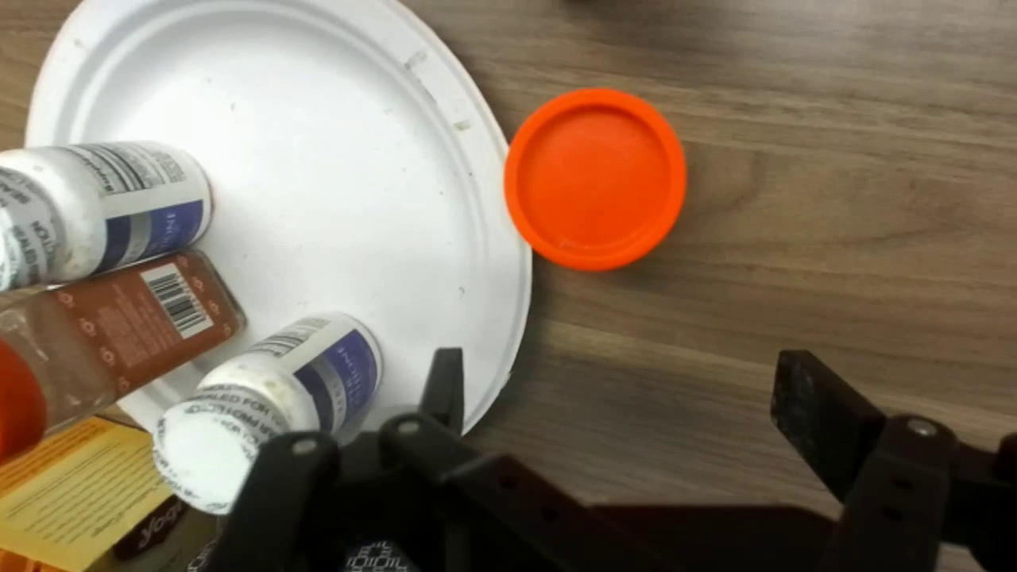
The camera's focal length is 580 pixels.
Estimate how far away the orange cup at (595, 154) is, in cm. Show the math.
Real size ≈ 5.1 cm
Edges: (595, 88), (595, 271)
Apparent size = 271 - 88 = 183 px
Distance = focal length * real size / apparent size = 580 * 5.1 / 183 = 16.2 cm
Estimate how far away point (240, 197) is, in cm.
24.6
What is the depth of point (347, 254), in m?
0.244
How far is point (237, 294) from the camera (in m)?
0.261
